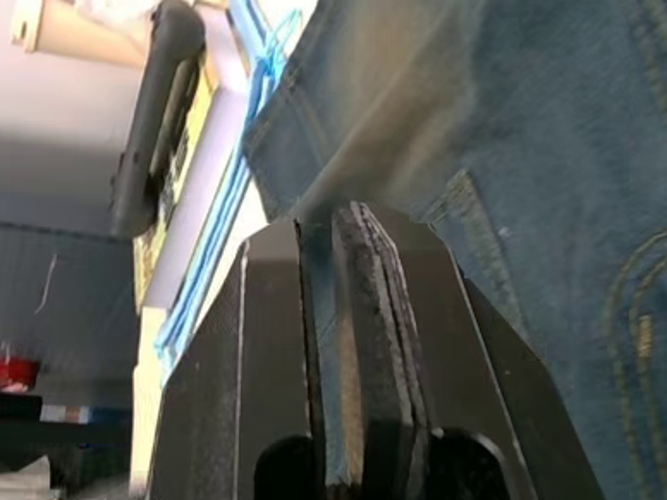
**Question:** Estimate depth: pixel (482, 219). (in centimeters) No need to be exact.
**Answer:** 24 cm

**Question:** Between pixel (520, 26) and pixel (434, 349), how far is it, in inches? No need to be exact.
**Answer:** 7 in

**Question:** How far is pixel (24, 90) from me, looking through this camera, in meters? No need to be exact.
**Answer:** 0.85 m

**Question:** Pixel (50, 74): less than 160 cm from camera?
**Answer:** yes

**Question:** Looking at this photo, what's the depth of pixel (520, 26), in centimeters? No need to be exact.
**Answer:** 22 cm

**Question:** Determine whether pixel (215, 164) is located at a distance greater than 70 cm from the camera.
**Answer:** no

